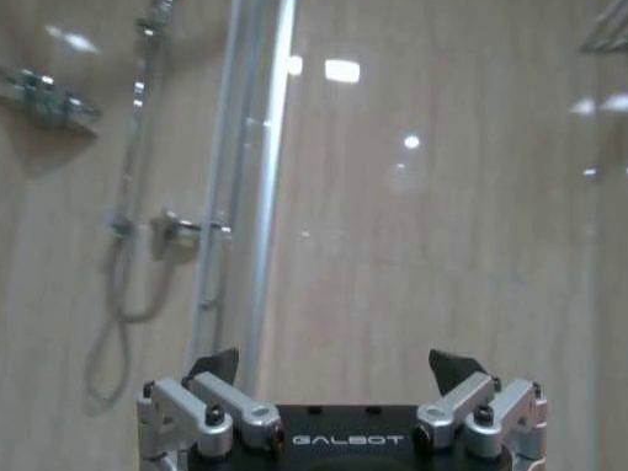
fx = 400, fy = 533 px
Question: Quick one: depth of the spot at pixel (452, 236)? Answer in a sentence.
Answer: In this image, the depth of the spot at pixel (452, 236) is roughly 1.36 m.

Question: Calculate the distance from the spot at pixel (555, 208) to the spot at pixel (211, 68). Answer in a sentence.
Answer: The actual distance between the spot at pixel (555, 208) and the spot at pixel (211, 68) is close to 1.27 m.

Question: Depth to the spot at pixel (9, 364), please. Answer in a sentence.
Answer: The range from the camera to the spot at pixel (9, 364) is 1.34 m.

Question: Can you measure the spot at pixel (344, 86) to the spot at pixel (266, 283)? Reply in plain English.
Answer: Straight-line distance, the spot at pixel (344, 86) to the spot at pixel (266, 283): 0.59 m.

